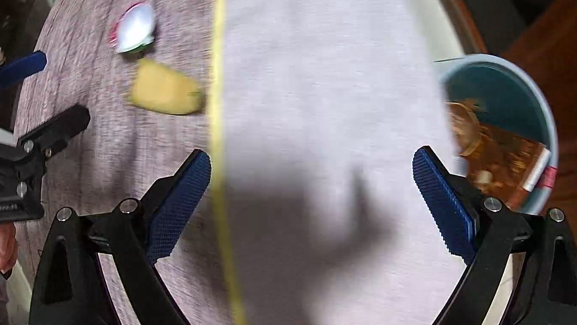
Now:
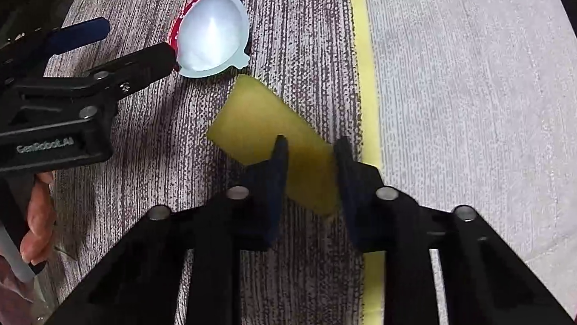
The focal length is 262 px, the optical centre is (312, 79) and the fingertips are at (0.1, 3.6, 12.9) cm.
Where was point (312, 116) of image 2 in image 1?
[185, 70]
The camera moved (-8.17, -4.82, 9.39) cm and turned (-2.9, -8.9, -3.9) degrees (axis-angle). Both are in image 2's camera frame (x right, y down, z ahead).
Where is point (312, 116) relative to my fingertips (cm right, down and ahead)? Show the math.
Match in image 1: (185, 70)
Lens distortion: too large to triangulate
Estimated depth ≈ 14.7 cm
Right of the camera = (x - centre x) · depth / focal length = (312 - 312) · 14.7 / 262 = 0.0 cm
Down from the camera = (y - centre y) · depth / focal length = (116 - 79) · 14.7 / 262 = 2.1 cm
From the fingertips = (right, down, depth) - fingertips = (0.0, 2.1, 14.7) - (0.1, 3.6, 12.9) = (-0.1, -1.5, 1.8) cm
If I closed now, would that point be between the fingertips? no
